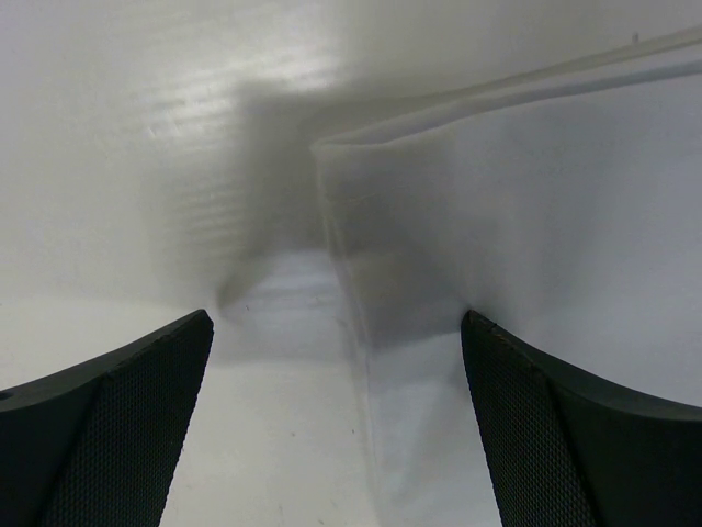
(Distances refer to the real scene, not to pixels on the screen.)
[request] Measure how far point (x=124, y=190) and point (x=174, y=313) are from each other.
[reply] 4.8 centimeters
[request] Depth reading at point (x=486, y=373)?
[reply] 11.8 centimeters
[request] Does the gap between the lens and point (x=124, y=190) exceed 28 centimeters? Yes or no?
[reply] no
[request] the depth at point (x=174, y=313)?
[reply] 15.8 centimeters
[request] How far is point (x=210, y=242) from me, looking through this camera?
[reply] 14.3 centimeters
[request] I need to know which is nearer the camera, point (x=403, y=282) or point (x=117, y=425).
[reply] point (x=117, y=425)
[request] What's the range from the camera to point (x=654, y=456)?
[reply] 5.3 centimeters
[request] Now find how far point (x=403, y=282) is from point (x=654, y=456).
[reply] 9.5 centimeters
